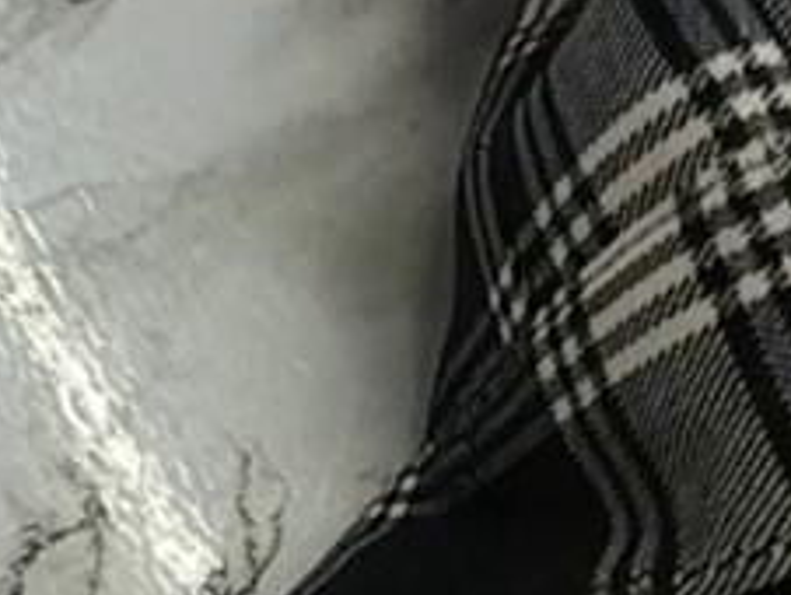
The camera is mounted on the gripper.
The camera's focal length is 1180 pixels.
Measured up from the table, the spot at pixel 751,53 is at 7 cm.
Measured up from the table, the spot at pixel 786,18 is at 8 cm.
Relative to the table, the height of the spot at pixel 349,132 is 0 cm.
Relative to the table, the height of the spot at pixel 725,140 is 7 cm.
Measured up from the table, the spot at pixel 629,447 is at 5 cm.
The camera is 18 cm above the table.
